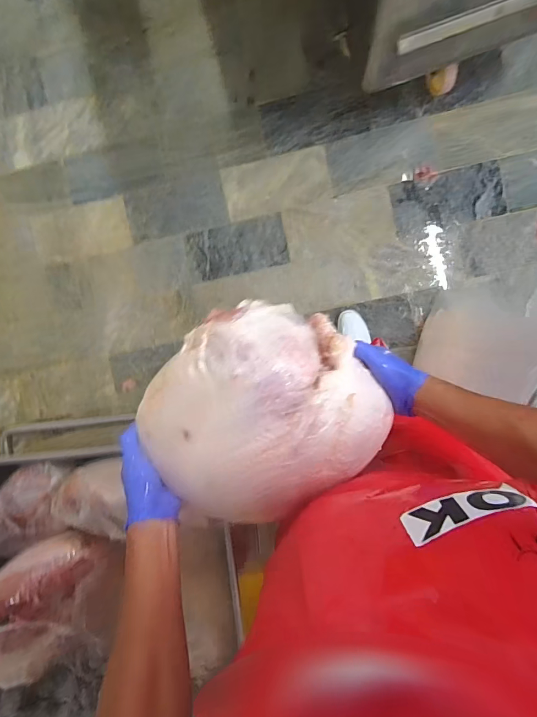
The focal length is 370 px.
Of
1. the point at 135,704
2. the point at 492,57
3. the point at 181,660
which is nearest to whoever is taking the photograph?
the point at 135,704

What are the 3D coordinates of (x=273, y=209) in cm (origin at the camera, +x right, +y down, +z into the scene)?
(2.0, -55.8, 140.0)

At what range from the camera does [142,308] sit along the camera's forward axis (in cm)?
147.2

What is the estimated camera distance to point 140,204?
1.45 metres

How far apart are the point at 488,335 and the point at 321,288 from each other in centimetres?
59.3

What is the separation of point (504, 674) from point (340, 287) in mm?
1331

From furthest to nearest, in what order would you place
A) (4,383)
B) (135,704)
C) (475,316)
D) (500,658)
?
(4,383) → (475,316) → (135,704) → (500,658)

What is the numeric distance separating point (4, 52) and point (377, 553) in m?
2.22

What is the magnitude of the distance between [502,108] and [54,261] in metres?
1.75

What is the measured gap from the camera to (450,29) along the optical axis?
0.96 m

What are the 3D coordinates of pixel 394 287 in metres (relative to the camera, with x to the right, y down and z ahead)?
(0.466, -0.264, 1.382)

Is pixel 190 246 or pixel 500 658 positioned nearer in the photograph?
pixel 500 658

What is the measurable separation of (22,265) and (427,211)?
1587 mm

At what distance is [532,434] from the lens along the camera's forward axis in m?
0.39

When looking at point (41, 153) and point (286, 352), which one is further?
point (41, 153)

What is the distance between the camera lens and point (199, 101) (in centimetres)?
136.9

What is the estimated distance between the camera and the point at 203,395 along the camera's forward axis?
0.44 meters

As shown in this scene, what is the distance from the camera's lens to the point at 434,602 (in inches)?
7.65

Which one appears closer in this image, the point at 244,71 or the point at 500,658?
the point at 500,658

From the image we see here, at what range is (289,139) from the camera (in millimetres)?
1391

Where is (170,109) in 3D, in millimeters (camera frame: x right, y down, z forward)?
(-366, -931, 1398)

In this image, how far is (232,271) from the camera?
4.740ft

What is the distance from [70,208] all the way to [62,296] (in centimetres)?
34.0
